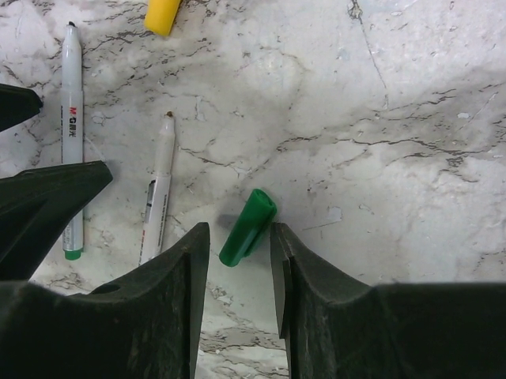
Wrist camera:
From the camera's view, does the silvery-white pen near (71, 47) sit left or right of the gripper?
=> left
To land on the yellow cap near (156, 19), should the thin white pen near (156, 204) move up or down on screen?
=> up
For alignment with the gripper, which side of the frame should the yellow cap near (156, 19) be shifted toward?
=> right
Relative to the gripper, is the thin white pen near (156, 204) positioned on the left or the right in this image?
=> left
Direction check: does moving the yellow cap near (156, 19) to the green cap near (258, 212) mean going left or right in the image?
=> right
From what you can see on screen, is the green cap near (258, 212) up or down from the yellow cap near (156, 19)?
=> down
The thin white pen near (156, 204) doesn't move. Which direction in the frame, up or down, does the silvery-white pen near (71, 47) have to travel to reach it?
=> down
